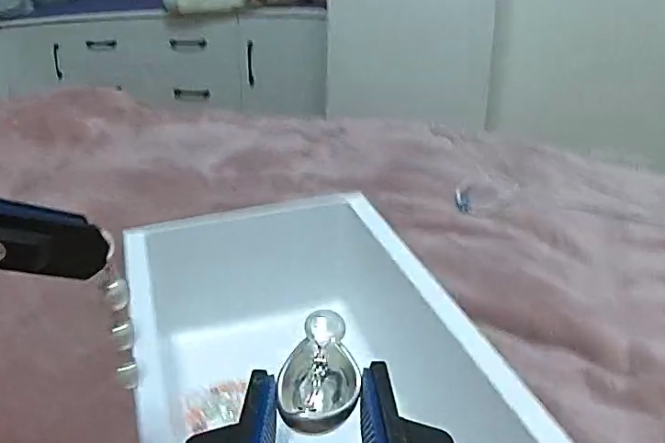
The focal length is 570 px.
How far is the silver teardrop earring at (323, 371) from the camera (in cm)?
12.3
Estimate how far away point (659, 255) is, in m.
0.50
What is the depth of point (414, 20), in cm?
118.0
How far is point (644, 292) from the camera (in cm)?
45.0
